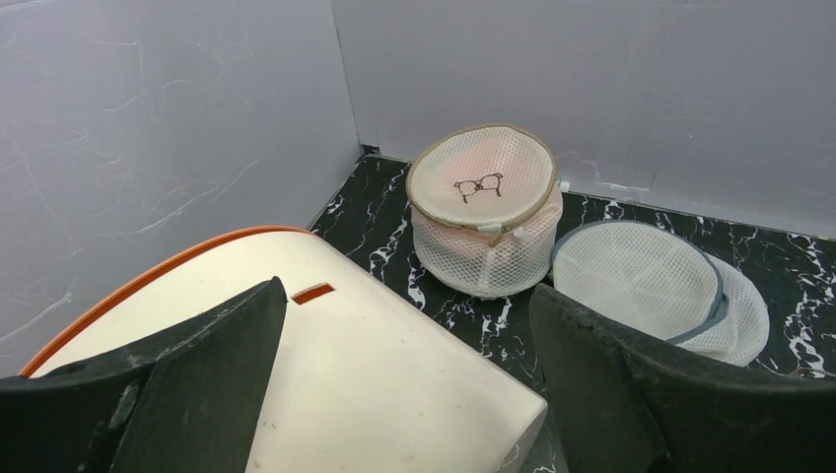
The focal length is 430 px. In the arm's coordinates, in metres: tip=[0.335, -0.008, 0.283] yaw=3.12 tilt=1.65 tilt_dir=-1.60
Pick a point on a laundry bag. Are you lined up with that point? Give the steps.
Laundry bag: at (486, 199)
Going straight down, the gripper lands at: (412, 354)
Offset right in the picture ≈ 0.070 m
Offset up in the picture ≈ 0.266 m
Picture right, in the arm's axes = (cos(yaw), sin(yaw)) = (cos(3.12), sin(3.12)) = (-1.000, 0.022)
Picture up, in the arm's axes = (-sin(yaw), cos(yaw)) = (-0.022, -1.000)
Move = offset right × picture right + offset up × picture up = 0.070 × (-1.000, 0.022) + 0.266 × (-0.022, -1.000) = (-0.076, -0.264) m
Goal = tip + move = (0.335, -0.008) + (-0.076, -0.264) = (0.259, -0.272) m
Distance to move = √((-0.076)² + (-0.264)²) = 0.275 m
Lined up (within 0.02 m)? 0.275 ≥ 0.02, so no
